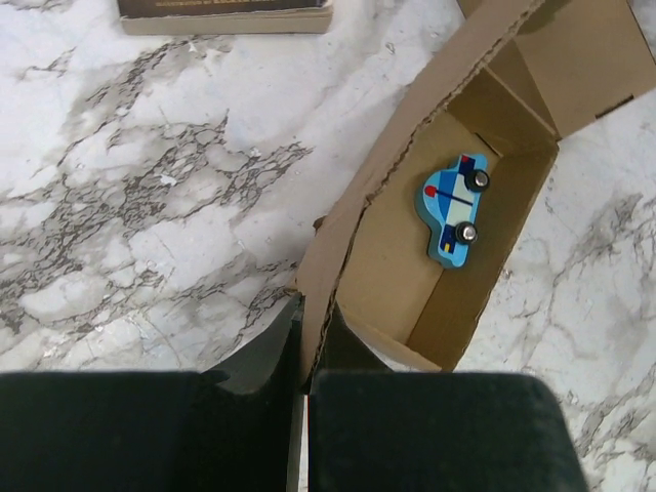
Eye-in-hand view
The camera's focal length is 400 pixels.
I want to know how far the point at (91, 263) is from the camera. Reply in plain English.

I'd say 21.9 centimetres.

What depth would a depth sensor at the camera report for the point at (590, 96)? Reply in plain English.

30.4 centimetres.

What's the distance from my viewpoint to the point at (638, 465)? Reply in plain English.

Roughly 32.4 centimetres from the viewpoint.

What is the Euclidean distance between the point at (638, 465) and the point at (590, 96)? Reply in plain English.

About 29.8 centimetres.

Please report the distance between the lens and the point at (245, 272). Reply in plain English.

I'd say 24.4 centimetres.

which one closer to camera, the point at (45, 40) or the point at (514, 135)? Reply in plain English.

The point at (45, 40) is nearer the lens.

